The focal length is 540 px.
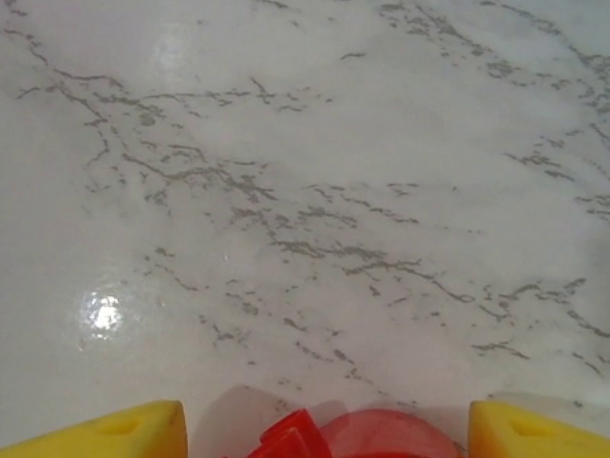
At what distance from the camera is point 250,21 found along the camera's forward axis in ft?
0.374

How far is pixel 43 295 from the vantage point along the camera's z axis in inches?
4.39

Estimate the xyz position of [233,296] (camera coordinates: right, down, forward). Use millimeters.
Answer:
(-14, 13, 106)

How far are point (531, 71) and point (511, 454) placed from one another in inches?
2.83

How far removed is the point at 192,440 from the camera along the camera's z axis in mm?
104

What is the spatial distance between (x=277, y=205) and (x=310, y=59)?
0.102 feet

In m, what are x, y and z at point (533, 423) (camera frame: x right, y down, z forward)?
(0.035, 0.029, 0.081)

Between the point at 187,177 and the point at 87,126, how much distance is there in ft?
0.083

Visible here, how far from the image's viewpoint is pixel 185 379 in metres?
0.105

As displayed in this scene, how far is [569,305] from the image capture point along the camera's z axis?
9.8cm

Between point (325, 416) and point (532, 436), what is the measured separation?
3.8 cm

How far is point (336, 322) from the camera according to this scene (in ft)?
0.338

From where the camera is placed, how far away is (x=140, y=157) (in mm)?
113

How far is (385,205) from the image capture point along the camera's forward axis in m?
0.105

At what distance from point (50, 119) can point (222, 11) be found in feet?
0.144

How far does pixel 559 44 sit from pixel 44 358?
121mm

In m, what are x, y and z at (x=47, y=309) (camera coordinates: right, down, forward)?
(-0.053, 0.016, 0.111)

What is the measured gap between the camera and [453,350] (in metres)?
0.099
